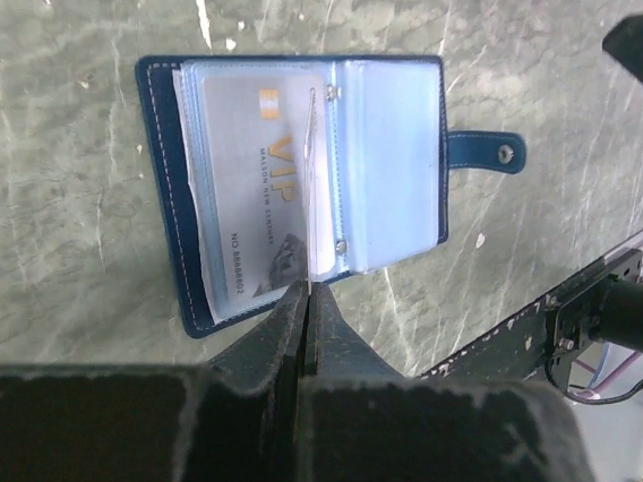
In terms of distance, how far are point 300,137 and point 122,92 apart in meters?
0.068

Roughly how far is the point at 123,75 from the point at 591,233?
41.5 cm

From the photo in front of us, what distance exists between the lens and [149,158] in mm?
156

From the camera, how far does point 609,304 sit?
40.3 centimetres

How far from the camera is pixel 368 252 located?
215 millimetres

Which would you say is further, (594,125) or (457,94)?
(594,125)

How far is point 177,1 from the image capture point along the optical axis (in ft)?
0.499

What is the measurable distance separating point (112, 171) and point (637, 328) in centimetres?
43.3

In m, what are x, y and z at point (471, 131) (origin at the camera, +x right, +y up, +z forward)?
(0.084, 0.061, 0.244)

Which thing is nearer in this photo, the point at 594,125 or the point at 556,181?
the point at 556,181

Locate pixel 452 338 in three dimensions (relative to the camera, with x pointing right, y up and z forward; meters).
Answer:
(0.087, -0.065, 0.294)

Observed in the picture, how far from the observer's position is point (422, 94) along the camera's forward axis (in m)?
0.220

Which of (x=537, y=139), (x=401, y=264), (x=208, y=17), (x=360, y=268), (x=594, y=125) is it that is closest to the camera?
(x=208, y=17)

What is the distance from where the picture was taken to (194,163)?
0.158 meters

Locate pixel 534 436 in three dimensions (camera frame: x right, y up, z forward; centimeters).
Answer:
(1.7, -1.5, 3.4)

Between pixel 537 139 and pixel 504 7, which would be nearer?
pixel 504 7

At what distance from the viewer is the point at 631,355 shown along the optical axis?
1.602 ft

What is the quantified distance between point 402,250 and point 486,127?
0.108 m

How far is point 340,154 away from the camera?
0.197 meters

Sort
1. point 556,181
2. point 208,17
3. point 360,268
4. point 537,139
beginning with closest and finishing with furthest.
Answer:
point 208,17 → point 360,268 → point 537,139 → point 556,181

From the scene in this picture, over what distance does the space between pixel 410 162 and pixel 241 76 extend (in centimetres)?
9.7

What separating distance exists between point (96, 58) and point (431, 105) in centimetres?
15.3

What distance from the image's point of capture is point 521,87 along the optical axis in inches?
11.47
